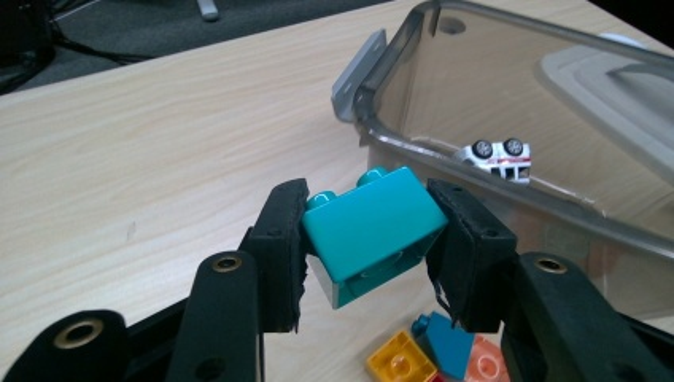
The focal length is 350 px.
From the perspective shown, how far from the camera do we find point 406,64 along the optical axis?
25.2 cm

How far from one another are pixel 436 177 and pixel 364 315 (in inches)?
5.09

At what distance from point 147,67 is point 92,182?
0.161m

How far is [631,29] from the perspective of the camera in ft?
1.612

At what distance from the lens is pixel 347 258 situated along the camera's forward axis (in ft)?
0.283

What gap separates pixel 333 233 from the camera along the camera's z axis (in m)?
0.089

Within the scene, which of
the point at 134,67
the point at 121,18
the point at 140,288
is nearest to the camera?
the point at 140,288

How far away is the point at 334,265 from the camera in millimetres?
86

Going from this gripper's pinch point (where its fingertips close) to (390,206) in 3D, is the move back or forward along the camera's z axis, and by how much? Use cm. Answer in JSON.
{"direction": "back", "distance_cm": 2.1}

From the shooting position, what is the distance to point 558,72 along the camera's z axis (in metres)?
0.258

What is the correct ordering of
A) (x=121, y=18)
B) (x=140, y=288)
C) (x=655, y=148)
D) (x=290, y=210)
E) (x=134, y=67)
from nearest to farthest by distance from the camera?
1. (x=290, y=210)
2. (x=140, y=288)
3. (x=655, y=148)
4. (x=134, y=67)
5. (x=121, y=18)

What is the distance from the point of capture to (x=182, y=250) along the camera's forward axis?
0.271 meters

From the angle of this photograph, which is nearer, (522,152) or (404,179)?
(404,179)

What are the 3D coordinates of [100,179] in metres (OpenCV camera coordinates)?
(-0.210, -0.011, 0.305)

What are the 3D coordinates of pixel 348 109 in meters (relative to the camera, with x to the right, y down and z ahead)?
(0.008, -0.052, 0.219)

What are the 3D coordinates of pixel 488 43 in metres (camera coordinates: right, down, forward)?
(0.116, -0.113, 0.262)

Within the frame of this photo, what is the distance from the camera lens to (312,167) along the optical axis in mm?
323

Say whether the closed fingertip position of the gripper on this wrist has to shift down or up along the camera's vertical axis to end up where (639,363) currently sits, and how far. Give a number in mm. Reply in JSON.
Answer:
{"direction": "down", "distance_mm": 16}

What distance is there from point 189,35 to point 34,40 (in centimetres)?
54.3

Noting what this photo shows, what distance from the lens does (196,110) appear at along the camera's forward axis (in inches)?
14.07

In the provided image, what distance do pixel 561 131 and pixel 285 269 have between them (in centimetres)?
30.9

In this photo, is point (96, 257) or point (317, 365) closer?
point (317, 365)

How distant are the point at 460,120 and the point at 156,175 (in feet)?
0.931

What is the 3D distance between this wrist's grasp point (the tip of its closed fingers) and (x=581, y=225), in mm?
105

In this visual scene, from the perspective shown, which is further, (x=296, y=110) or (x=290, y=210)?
(x=296, y=110)

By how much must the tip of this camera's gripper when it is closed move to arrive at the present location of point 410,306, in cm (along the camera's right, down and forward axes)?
(4.5, 7.8, 14.2)

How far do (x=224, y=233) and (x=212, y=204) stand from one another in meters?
0.031
